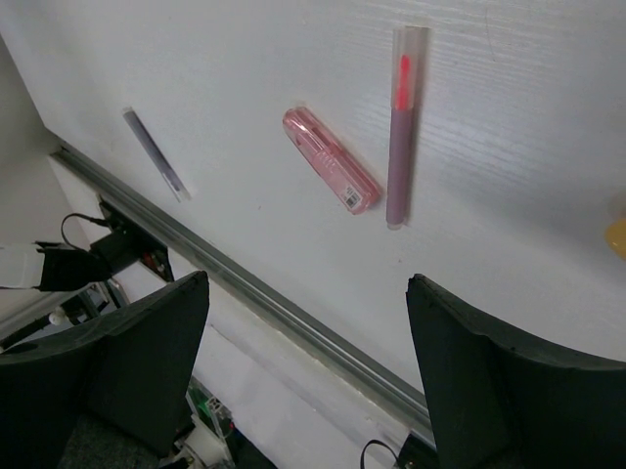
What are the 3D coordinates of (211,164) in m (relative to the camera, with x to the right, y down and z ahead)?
(-0.107, -0.065, 0.373)

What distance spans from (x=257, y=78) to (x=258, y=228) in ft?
0.495

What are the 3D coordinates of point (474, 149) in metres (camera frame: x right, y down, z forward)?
(0.079, -0.042, 0.197)

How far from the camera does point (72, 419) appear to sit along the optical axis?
7.0 centimetres

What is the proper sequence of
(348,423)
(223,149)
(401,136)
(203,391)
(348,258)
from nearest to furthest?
(401,136)
(348,258)
(223,149)
(348,423)
(203,391)

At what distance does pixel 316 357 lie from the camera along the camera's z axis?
17.16 inches

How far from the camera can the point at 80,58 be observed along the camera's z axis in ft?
1.440

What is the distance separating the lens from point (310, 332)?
0.424m

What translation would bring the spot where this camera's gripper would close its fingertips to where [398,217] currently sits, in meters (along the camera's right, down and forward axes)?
(0.055, -0.028, 0.096)

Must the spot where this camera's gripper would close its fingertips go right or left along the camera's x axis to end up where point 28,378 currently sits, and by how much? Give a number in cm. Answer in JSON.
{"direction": "left", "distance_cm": 4.0}

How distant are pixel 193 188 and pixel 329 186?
0.220 metres

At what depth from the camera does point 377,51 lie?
0.203 metres

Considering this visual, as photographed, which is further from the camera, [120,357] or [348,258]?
[348,258]

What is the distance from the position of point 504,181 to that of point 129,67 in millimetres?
367

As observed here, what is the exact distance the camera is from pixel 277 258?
386mm

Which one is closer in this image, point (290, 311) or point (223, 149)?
point (223, 149)

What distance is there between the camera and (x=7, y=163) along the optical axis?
0.697 meters

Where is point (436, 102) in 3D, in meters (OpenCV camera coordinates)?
(0.059, -0.067, 0.197)

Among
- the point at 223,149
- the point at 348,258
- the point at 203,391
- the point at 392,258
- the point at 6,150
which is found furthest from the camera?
the point at 203,391

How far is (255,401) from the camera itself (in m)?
0.708

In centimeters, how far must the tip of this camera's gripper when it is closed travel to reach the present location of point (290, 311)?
29.2

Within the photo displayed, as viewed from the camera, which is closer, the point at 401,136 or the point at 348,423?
the point at 401,136

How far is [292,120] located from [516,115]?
0.455ft

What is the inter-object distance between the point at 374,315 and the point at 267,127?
17.7cm

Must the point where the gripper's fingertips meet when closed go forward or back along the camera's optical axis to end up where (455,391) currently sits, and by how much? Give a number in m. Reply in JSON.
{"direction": "back", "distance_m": 0.054}

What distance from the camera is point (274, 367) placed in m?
0.540

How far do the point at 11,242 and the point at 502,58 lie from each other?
3.065 feet
